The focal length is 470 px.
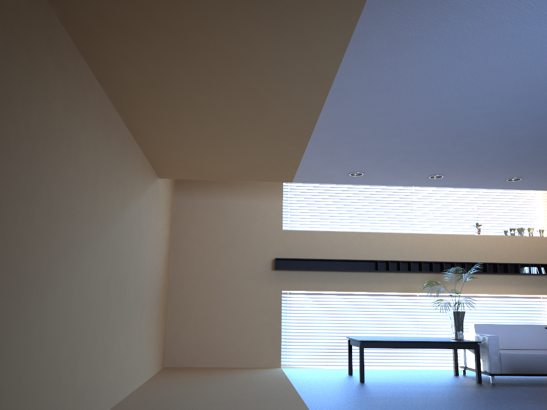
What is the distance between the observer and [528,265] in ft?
29.9

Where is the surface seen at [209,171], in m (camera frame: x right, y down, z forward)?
(-0.95, -0.68, 6.99)

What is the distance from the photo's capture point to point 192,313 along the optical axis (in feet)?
28.4

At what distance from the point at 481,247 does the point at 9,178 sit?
8662 mm

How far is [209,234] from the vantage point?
897 cm

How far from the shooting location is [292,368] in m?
8.58

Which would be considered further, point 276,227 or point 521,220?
point 521,220

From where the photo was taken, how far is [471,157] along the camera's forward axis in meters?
6.18

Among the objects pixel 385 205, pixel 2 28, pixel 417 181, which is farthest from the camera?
pixel 385 205

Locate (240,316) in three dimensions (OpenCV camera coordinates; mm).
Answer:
(-615, 1821, 8721)

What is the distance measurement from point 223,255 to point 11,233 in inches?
245

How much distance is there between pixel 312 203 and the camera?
957 centimetres

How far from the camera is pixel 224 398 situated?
221 inches

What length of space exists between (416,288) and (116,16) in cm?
744

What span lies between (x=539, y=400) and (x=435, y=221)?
14.6 feet

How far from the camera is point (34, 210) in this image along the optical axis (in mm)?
3025

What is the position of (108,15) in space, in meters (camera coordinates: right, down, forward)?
(-1.14, -1.39, 3.27)

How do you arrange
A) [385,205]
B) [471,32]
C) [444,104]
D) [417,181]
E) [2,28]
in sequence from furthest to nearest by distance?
1. [385,205]
2. [417,181]
3. [444,104]
4. [471,32]
5. [2,28]

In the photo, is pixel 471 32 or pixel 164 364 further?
pixel 164 364

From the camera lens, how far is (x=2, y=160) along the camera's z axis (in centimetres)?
261

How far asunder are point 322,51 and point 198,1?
1059 mm

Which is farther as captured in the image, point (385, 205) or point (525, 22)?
point (385, 205)

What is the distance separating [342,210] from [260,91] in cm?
552
